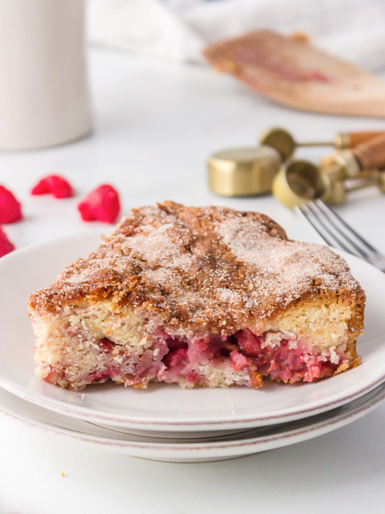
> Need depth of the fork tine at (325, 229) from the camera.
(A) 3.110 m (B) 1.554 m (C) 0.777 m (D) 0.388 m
D
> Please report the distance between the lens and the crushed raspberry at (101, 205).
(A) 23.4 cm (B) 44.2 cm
B
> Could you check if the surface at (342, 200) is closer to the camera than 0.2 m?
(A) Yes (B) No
B
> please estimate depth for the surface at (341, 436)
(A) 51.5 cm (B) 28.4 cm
B
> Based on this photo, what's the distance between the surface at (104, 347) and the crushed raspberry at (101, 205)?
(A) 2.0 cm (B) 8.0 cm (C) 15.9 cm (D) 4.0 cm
C
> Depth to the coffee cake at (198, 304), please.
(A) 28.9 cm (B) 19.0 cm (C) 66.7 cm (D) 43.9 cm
A
